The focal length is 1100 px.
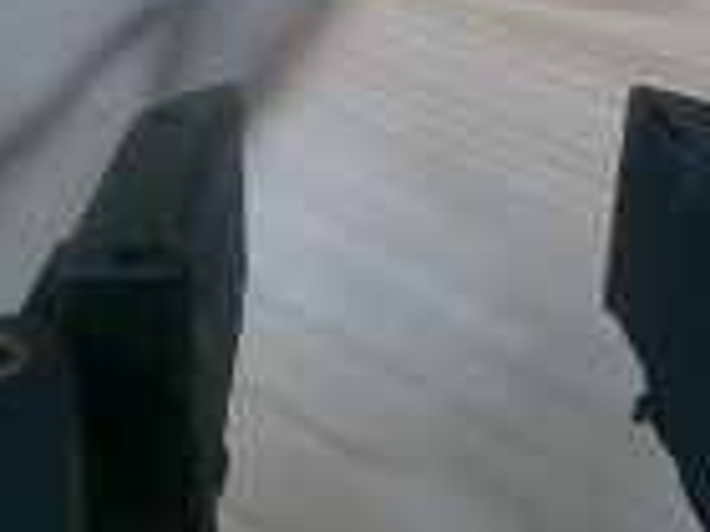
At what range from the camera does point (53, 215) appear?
16.5 centimetres

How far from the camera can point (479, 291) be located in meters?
0.17

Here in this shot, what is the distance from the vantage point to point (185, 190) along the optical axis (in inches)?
3.34

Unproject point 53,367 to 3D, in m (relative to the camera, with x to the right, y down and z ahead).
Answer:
(-0.020, 0.006, 0.072)

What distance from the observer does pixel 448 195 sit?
17.4cm

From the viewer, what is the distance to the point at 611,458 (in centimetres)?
15.6

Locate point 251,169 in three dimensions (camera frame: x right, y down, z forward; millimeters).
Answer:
(-17, -16, 176)

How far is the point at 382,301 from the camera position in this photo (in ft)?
0.55

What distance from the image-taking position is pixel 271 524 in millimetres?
153

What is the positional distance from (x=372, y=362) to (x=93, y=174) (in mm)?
50

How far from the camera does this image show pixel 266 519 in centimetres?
15.3

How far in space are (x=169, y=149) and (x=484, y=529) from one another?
0.268 ft

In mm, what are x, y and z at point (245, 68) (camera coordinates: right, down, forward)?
(-18, -32, 177)

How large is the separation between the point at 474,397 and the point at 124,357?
0.298 ft

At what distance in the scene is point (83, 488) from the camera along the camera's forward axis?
63mm
